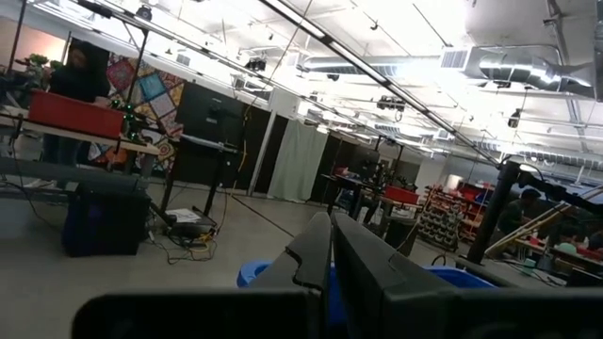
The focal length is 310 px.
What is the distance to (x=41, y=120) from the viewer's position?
83.95 inches

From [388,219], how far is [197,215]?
306.9cm

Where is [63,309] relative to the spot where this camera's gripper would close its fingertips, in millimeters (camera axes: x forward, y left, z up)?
(1579, 1358, -749)

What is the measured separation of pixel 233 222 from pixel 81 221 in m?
2.248

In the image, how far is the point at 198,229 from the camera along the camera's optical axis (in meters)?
3.351

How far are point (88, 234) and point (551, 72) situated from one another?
4.934 metres

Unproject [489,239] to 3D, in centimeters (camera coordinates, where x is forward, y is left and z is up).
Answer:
(116.0, -71.1, -25.8)

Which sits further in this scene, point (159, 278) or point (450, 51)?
point (450, 51)

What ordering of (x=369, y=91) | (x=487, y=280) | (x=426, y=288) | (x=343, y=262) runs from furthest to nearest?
(x=369, y=91)
(x=487, y=280)
(x=343, y=262)
(x=426, y=288)

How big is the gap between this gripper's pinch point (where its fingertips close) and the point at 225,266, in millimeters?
2992

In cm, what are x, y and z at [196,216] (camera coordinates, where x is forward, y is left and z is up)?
(353.0, 124.9, -50.7)

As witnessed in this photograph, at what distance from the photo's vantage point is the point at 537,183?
44.53 inches

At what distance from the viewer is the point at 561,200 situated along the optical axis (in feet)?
3.787

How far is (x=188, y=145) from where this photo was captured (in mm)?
3190

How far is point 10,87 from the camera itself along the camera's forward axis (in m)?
2.303

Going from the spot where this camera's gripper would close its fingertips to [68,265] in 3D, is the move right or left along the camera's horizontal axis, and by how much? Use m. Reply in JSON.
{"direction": "left", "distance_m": 1.667}

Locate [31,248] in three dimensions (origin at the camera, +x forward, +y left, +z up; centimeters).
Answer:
(221.0, 199.8, -55.5)

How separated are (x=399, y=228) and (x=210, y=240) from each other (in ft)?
10.023

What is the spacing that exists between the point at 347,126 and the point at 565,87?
141.09 inches

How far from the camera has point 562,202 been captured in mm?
1228

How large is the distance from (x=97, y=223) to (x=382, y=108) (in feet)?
17.045

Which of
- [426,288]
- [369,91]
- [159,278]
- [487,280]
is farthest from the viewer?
[369,91]

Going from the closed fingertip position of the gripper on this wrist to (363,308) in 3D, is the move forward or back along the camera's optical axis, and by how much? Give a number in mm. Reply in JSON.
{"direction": "back", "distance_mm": 40}

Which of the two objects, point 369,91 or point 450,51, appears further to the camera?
point 369,91

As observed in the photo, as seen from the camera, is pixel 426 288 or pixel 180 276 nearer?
pixel 426 288

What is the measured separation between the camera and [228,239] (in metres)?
3.608

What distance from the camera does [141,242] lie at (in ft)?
9.183
